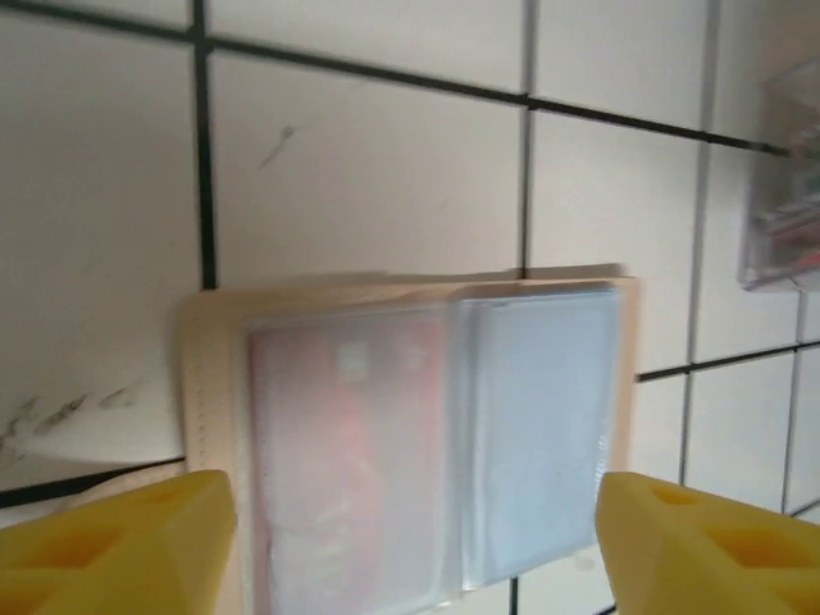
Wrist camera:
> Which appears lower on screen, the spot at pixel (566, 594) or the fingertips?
In the picture, the spot at pixel (566, 594) appears lower than the fingertips.
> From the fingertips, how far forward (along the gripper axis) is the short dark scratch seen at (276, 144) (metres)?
Ignoring sideways offset, the short dark scratch seen at (276, 144) is ahead of the fingertips along the tool axis by 0.062 m.
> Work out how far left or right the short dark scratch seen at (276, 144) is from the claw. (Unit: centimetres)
The left-right offset of the short dark scratch seen at (276, 144) with respect to the end effector is 3.4 cm left.
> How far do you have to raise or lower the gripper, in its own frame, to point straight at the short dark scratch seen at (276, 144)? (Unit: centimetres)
For the arm to point straight at the short dark scratch seen at (276, 144), its up/down shift in the gripper frame is 5.4 cm up.
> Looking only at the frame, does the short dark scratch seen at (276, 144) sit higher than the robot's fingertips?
Yes.
